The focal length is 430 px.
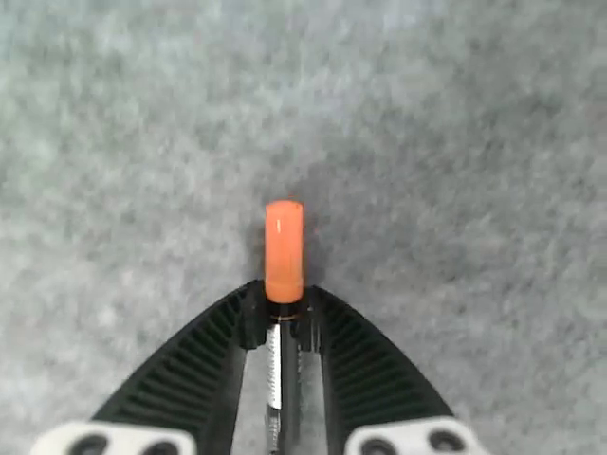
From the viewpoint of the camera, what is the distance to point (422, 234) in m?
0.123

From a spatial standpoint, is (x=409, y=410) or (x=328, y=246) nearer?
(x=409, y=410)

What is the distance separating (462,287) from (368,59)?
0.071 m

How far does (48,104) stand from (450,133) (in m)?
0.104

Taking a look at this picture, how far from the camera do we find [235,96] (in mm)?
109

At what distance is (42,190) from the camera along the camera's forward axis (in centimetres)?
11.5

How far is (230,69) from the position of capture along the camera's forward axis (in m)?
0.107

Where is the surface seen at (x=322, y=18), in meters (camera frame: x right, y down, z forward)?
(0.002, -0.051, 0.104)

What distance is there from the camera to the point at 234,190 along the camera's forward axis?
0.117 metres

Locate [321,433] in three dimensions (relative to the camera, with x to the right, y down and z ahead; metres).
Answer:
(0.003, 0.069, 0.144)

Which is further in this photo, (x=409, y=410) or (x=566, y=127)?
(x=566, y=127)

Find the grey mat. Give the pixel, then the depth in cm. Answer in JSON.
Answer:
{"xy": [474, 142], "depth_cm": 11.5}

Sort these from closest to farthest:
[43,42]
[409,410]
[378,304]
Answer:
[409,410] < [43,42] < [378,304]

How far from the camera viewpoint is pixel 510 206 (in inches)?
4.75

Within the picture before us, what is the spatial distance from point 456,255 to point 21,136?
122 mm

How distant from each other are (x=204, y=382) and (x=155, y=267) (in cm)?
4.5

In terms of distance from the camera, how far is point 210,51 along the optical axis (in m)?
0.106

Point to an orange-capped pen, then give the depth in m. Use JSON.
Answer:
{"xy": [283, 248], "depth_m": 0.112}

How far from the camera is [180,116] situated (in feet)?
0.362
